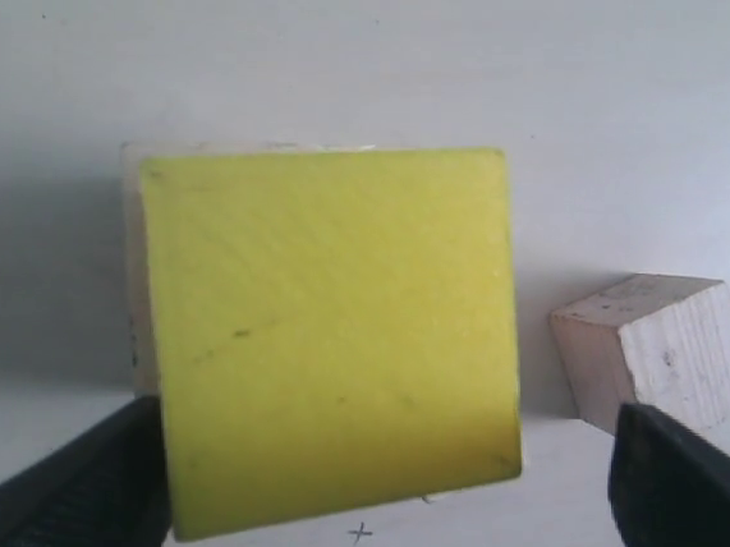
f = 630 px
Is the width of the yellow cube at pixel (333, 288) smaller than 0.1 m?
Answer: yes
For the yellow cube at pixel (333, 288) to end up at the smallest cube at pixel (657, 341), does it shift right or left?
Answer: right
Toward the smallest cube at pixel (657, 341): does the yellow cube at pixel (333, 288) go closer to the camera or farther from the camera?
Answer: farther
